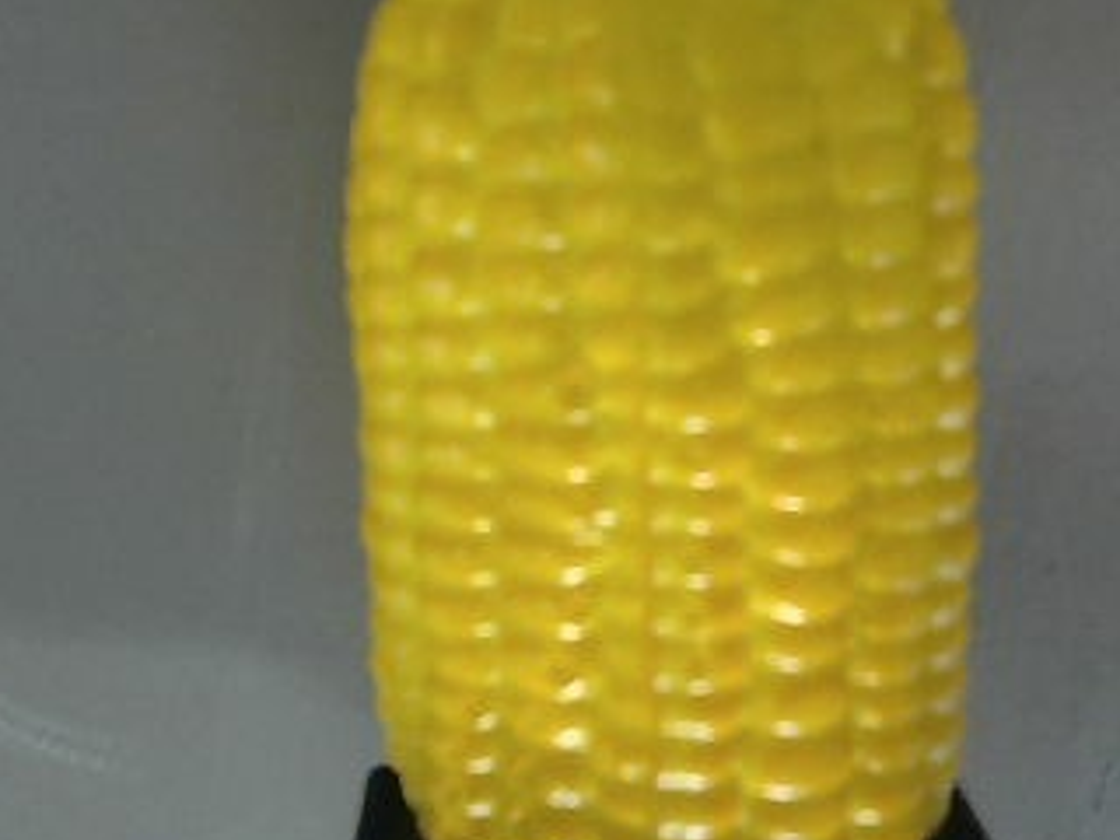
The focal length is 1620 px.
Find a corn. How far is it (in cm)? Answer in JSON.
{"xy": [663, 187], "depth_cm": 11.5}
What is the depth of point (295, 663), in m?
0.180
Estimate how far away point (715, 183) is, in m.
0.116
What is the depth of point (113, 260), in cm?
17.3
